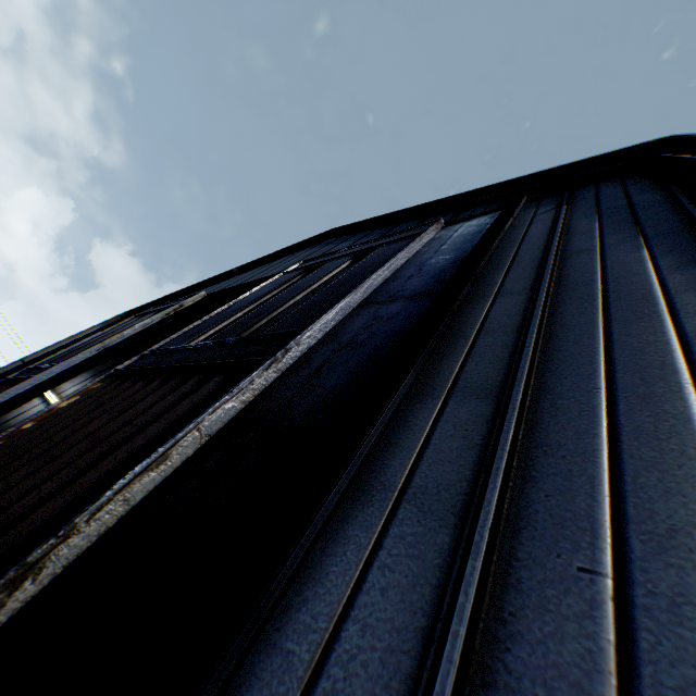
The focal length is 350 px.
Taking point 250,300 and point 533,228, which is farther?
point 250,300

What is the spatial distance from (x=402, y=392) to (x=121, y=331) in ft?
47.2

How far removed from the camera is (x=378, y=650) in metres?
1.27

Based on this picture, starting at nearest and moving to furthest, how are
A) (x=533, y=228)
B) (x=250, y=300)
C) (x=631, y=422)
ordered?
(x=631, y=422)
(x=533, y=228)
(x=250, y=300)

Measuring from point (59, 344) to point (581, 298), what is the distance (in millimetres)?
22798

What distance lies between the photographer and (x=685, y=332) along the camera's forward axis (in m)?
2.14

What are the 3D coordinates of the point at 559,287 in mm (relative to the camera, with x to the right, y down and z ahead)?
(2003, -571, 3295)

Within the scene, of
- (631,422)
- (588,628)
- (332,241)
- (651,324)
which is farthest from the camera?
(332,241)

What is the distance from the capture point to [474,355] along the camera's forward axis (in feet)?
9.18

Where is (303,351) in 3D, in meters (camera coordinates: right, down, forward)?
(-0.53, 0.05, 4.21)

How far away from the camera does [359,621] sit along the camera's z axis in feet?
4.52

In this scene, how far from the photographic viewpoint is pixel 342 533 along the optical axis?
5.81ft

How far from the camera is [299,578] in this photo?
64.6 inches

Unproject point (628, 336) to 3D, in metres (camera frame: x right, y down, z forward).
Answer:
(1.85, -0.08, 2.30)

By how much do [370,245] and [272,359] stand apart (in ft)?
19.7

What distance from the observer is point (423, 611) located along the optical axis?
1.33 m

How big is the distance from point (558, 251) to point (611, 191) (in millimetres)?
2650

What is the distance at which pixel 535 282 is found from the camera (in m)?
3.61

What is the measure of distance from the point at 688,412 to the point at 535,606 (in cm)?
121

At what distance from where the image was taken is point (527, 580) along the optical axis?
129 centimetres

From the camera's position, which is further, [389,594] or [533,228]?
[533,228]

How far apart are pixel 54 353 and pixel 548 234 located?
19.1m

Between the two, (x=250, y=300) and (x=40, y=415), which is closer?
(x=40, y=415)
